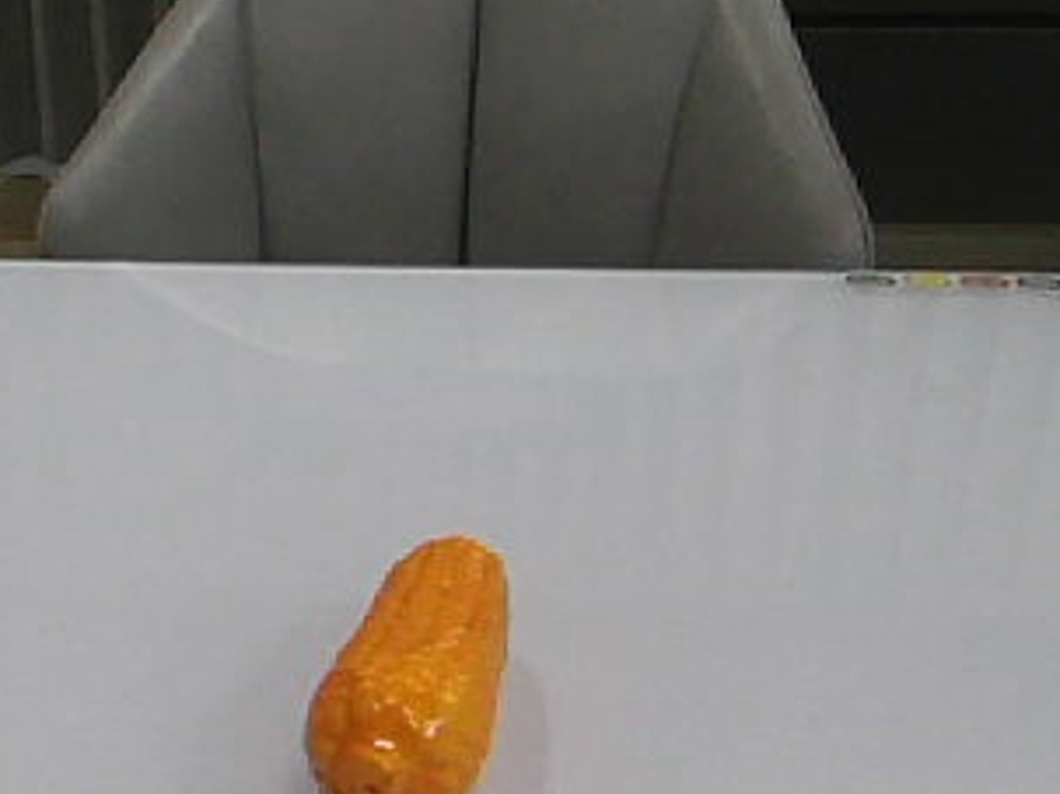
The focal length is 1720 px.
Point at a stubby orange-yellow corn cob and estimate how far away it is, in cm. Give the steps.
Position in the image: (404, 701)
Edges: (348, 645), (495, 719)
Size in pixels = sqrt((495 - 348)^2 + (719 - 645)^2) = 165 px
Real size: about 4.3 cm
Distance = focal length * real size / size in pixels = 1720 * 4.3 / 165 = 44.8 cm
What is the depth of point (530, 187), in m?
1.058
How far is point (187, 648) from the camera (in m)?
0.537
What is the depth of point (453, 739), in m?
0.432
